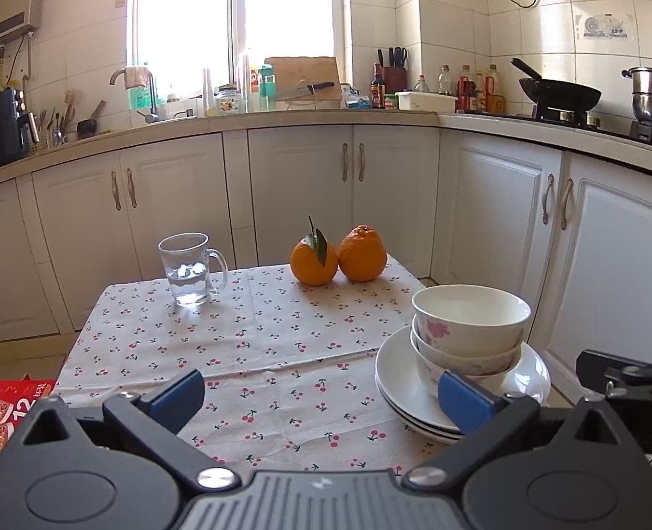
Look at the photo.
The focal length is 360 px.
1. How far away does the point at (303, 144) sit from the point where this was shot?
around 1217 millimetres
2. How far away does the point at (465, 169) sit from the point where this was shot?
around 1222 millimetres
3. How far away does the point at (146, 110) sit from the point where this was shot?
around 1349 millimetres
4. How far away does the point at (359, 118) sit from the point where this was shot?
around 1196 millimetres
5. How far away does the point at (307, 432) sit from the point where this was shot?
around 309 millimetres
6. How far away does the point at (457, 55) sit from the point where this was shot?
around 1440 millimetres
